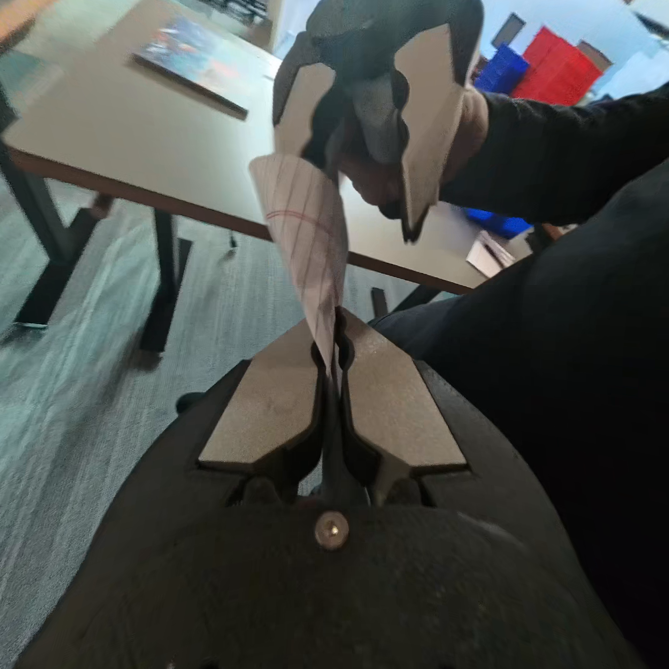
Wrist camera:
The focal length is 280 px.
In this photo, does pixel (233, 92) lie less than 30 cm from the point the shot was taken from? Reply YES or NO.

NO.

